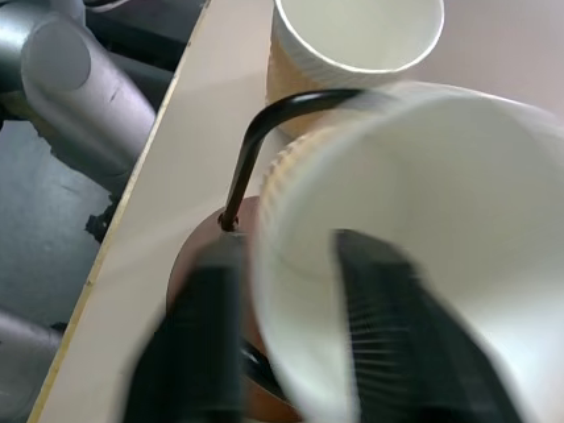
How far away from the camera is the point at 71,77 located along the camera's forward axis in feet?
1.312

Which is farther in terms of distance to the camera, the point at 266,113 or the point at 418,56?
the point at 418,56

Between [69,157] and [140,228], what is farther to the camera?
[69,157]

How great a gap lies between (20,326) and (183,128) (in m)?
0.256

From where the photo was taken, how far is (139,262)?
23.8 cm

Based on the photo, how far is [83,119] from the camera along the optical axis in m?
0.424

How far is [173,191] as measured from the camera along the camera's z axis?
0.250 meters

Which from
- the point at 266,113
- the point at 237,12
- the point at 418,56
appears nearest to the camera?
the point at 266,113

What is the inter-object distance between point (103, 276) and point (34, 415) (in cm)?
6.4

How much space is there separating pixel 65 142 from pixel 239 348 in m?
0.418

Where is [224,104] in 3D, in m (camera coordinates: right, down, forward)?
(-0.030, -0.056, 0.269)

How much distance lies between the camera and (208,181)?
256mm

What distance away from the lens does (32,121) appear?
0.405m

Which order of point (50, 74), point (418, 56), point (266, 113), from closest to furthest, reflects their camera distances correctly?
point (266, 113) < point (418, 56) < point (50, 74)

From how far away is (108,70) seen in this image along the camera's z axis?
1.437ft

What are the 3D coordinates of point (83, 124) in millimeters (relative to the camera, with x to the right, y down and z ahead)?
(-169, -74, 427)

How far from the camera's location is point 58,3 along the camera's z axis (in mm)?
833

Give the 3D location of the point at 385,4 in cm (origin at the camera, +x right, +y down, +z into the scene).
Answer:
(4.6, -9.3, 23.3)

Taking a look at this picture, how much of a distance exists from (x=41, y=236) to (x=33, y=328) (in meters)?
0.621

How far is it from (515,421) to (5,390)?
16.22 inches

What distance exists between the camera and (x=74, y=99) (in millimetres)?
409

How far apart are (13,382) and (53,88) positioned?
230 millimetres
